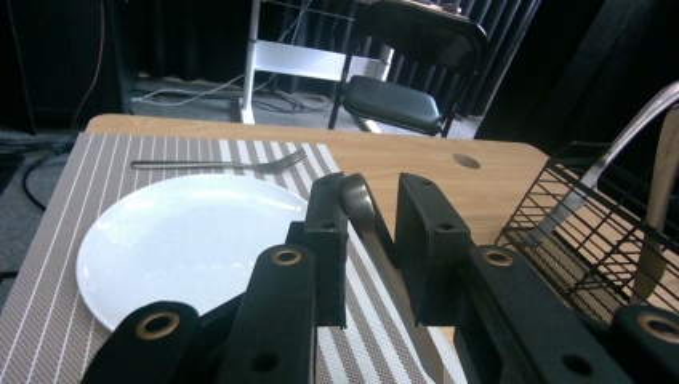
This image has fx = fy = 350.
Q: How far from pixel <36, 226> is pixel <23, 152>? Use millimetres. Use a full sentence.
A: Pixel <23, 152> and pixel <36, 226> are 412 mm apart.
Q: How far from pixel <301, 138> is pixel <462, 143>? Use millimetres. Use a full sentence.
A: Pixel <462, 143> and pixel <301, 138> are 320 mm apart.
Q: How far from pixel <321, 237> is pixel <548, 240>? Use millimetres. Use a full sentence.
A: Pixel <548, 240> and pixel <321, 237> are 453 mm apart.
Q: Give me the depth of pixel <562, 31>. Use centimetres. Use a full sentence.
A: Pixel <562, 31> has a depth from the camera of 130.9 cm.
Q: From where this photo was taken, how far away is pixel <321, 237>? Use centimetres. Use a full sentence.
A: The distance from the camera to pixel <321, 237> is 7.9 cm.
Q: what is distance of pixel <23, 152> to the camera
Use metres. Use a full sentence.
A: Along the camera's viewing axis, pixel <23, 152> is 1.237 m out.
